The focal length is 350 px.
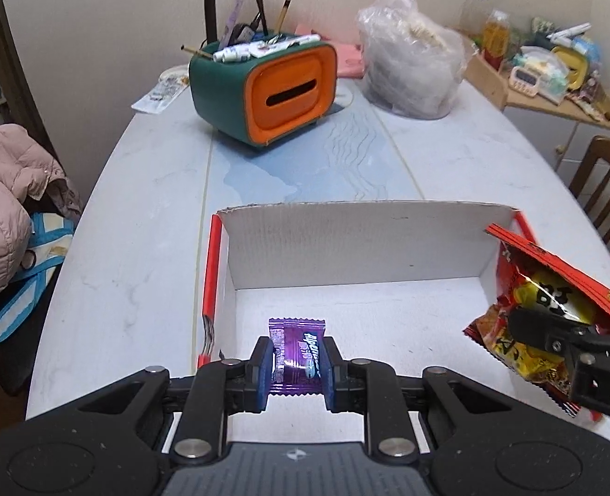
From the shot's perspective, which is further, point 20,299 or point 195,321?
point 20,299

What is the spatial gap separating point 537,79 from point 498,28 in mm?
159

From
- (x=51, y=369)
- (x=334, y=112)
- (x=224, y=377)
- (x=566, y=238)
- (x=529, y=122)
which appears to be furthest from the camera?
(x=529, y=122)

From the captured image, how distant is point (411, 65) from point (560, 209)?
1.121ft

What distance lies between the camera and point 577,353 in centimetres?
10.7

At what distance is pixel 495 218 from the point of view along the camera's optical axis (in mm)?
293

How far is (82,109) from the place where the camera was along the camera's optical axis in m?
0.845

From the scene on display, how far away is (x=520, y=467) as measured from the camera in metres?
0.045

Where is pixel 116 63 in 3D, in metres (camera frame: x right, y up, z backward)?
(-0.519, 0.522, -0.766)

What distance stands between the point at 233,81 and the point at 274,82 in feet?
0.199

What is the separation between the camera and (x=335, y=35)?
0.824 meters

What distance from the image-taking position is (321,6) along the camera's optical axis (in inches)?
29.82

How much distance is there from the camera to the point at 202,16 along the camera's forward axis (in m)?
0.720

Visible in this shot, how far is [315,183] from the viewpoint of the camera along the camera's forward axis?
1.502 feet

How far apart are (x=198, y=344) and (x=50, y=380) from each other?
0.562ft

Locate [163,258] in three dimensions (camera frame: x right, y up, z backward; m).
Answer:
(-0.160, -0.010, -0.373)

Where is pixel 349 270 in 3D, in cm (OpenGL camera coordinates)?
(4.4, -2.1, -33.7)

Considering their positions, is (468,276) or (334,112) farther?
(334,112)

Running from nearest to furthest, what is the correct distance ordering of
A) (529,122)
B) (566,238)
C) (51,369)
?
(51,369) → (566,238) → (529,122)

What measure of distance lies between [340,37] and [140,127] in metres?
0.595

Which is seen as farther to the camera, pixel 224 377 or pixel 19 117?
pixel 19 117

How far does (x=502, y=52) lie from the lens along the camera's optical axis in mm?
661

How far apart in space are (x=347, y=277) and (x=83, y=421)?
0.302 metres
